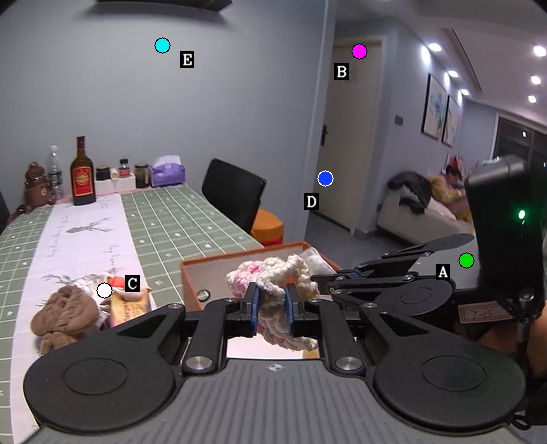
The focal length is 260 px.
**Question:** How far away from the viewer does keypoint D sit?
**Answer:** That's 2.92 m.

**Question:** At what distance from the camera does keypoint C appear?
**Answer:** About 0.34 m from the camera.

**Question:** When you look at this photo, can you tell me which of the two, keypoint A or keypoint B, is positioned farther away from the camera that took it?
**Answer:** I think keypoint B.

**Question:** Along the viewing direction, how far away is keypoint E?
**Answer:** Roughly 0.81 m from the viewpoint.

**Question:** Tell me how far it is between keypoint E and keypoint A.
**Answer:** Roughly 1.22 m.

